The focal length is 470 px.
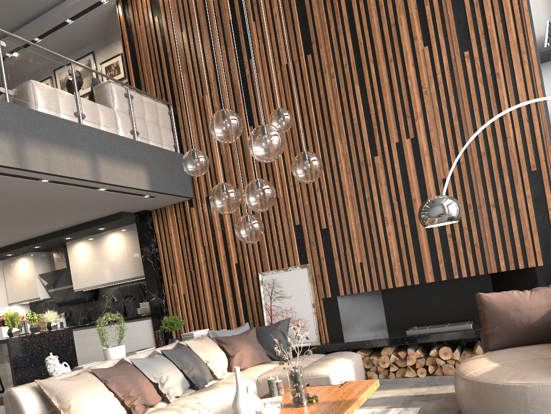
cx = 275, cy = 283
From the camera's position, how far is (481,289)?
5428mm

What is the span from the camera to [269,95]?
5.93 meters

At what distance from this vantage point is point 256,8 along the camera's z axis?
5951 mm

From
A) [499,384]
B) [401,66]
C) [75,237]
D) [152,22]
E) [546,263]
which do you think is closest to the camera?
[499,384]

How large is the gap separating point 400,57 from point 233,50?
2.20 meters

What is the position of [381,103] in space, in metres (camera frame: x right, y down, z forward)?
(1.20, -2.05, 5.36)

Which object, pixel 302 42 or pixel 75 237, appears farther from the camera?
pixel 75 237

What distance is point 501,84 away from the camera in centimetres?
478

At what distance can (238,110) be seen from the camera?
20.2 ft

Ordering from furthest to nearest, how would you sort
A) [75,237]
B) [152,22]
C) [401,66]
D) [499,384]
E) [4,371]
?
[75,237]
[152,22]
[4,371]
[401,66]
[499,384]

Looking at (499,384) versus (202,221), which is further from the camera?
(202,221)

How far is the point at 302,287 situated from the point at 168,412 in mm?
2618

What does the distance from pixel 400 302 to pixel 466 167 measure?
1.75 m

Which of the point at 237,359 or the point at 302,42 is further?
the point at 302,42

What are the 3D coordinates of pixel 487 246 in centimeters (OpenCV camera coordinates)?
(223, -39, 495)

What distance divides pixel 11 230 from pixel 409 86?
5.62 meters

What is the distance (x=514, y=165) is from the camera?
479cm

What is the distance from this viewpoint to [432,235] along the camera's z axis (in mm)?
5202

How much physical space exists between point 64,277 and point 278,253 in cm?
413

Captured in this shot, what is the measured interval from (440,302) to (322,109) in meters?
2.71

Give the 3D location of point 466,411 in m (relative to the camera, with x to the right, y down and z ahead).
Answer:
(1.38, 0.92, 3.41)

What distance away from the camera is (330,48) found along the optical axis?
557cm

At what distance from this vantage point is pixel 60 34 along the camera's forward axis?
747cm
